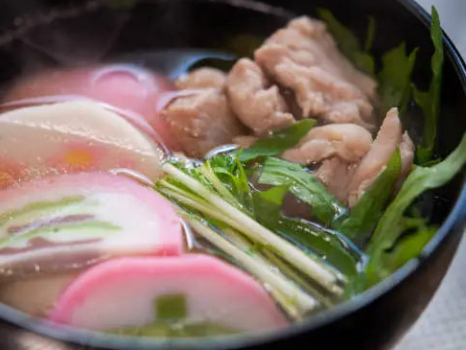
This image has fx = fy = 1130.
What's the distance to the cooked chicken piece near (318,73) from the camera position, in inches? Leave out the unit.
10.2
Estimate the real-world distance between the kamaboko slice near (57,228) and the cooked chicken piece near (318,73). (Unit: inches) Leave out the unit.
3.0
